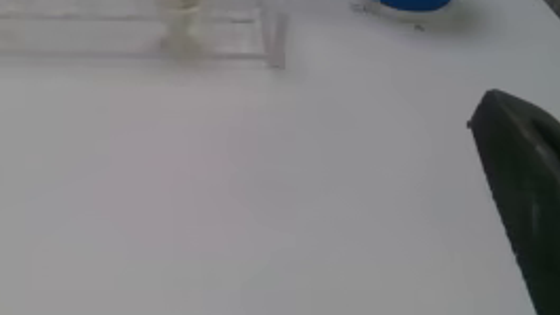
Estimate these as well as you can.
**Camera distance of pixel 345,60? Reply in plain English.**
Relative to the camera, pixel 345,60 sits at a depth of 43.4 centimeters.

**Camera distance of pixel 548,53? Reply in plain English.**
Relative to the camera, pixel 548,53 sits at a depth of 46.6 centimeters.

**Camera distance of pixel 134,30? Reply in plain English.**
Relative to the camera, pixel 134,30 sits at a depth of 41.9 centimeters.

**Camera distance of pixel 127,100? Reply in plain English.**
Relative to the camera, pixel 127,100 sits at a depth of 37.6 centimeters.

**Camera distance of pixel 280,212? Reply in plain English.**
Relative to the camera, pixel 280,212 sits at a depth of 32.8 centimeters.

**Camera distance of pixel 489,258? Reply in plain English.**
Relative to the camera, pixel 489,258 sits at a depth of 32.5 centimeters.

